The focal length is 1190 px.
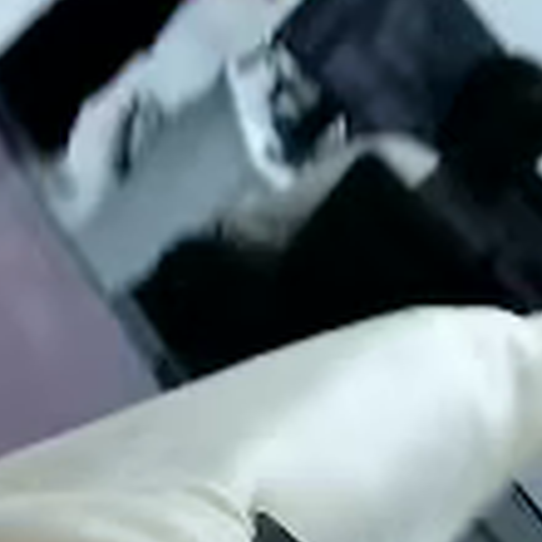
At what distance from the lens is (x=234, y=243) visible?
71.92 inches

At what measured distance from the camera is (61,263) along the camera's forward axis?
4.083ft

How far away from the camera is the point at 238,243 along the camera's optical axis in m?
1.820

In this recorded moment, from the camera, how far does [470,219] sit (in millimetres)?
1715

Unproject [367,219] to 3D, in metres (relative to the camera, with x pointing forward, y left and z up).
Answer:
(1.689, -0.135, 0.072)

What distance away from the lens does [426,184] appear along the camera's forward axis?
1691 millimetres

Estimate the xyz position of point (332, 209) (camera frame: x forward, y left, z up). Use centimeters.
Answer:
(170.4, -8.7, 8.7)

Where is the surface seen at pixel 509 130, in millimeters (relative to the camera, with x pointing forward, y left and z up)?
(1665, -329, 193)

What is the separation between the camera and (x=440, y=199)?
5.556 feet

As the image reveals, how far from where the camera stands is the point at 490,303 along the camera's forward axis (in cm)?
170.2

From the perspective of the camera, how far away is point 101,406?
1120mm

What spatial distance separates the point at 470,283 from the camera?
5.527 feet
